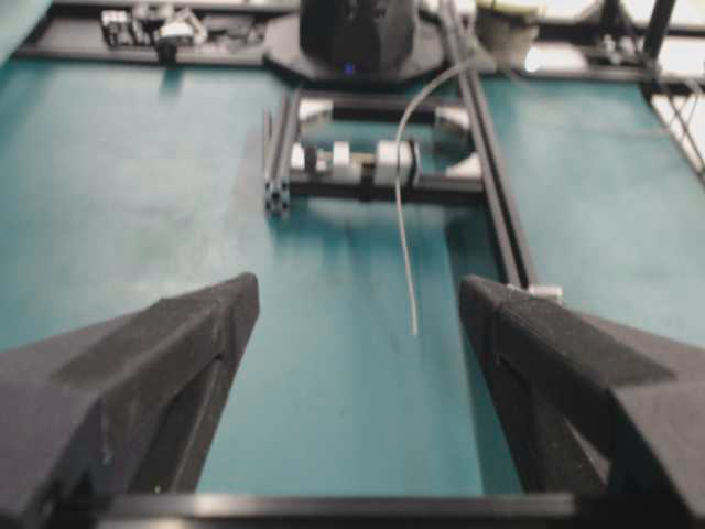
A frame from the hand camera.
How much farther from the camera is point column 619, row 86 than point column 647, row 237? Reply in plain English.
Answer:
Point column 619, row 86 is 21.4 cm farther back.
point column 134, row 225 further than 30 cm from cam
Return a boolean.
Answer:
True
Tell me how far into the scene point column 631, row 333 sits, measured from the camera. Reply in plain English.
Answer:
Approximately 11.3 cm.
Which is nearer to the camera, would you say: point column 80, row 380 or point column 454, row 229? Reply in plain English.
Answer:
Looks like point column 80, row 380.
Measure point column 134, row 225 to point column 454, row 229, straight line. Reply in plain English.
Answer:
Roughly 24.4 cm.
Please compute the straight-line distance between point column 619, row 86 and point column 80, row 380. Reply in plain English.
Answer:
Estimated: 77.4 cm.
